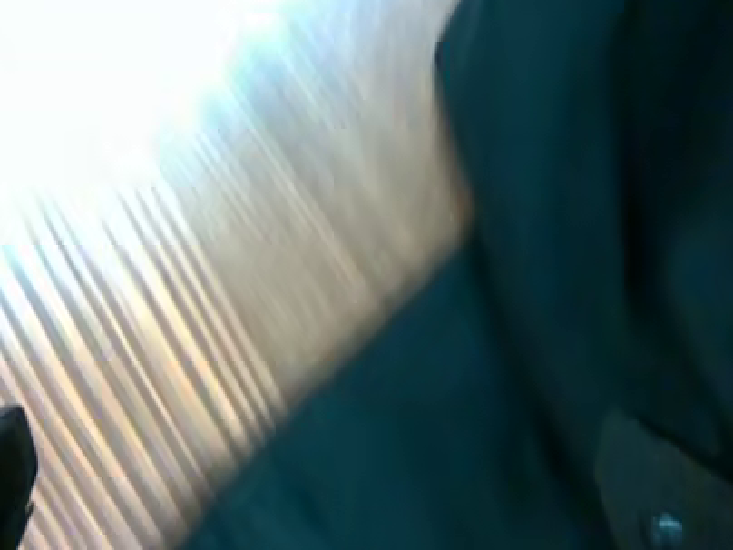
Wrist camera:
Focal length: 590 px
tcp to the black cloth at 674,287 along the approach axis, how far
Use cm. Reply in plain English. Answer: Counting only the direction the gripper points, the black cloth at 674,287 is ahead of the jaw tips by 7.9 cm.
How far to the side of the end effector does the black cloth at 674,287 lie? Use cm. Reply in plain English. Answer: The lateral shift required before the jaws line up with the black cloth at 674,287 is 10.2 cm right.
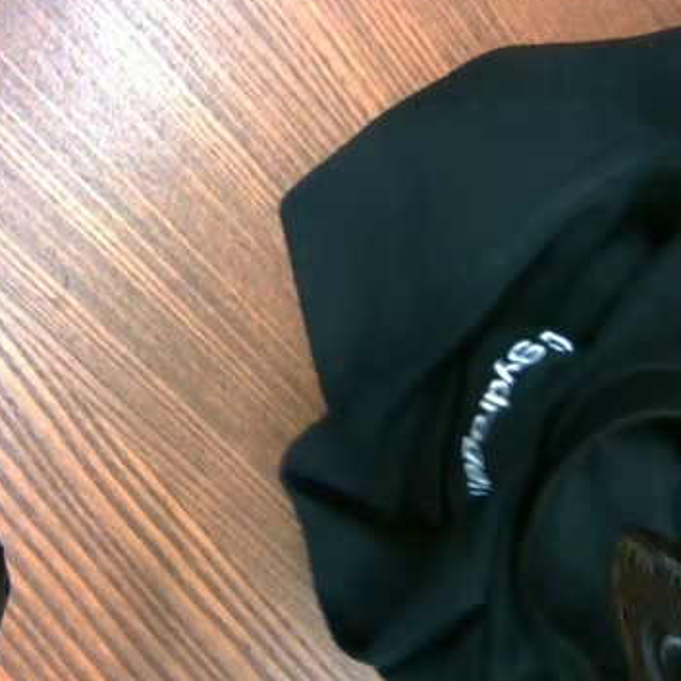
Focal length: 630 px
tcp to the black cloth at 610,238 along the approach axis, how far
Use cm. Reply in plain English. Answer: Counting only the direction the gripper points, the black cloth at 610,238 is ahead of the jaw tips by 12.4 cm.
How far to the side of the end effector does the black cloth at 610,238 lie? Use cm. Reply in plain English. Answer: The lateral shift required before the jaws line up with the black cloth at 610,238 is 9.6 cm right.
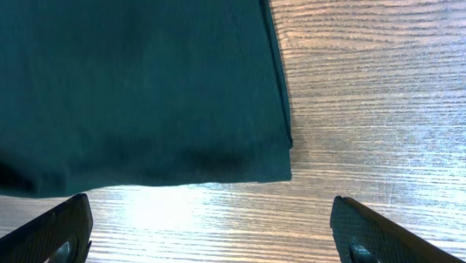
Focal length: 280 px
tcp to the black cloth at 114,84 along the approach axis, how far
Use cm. Reply in plain English. Answer: Counting only the direction the gripper points, the black cloth at 114,84 is ahead of the jaw tips by 10.6 cm.
How far to the side of the end effector does the black cloth at 114,84 lie? Use cm. Reply in plain English. Answer: The lateral shift required before the jaws line up with the black cloth at 114,84 is 7.0 cm left.
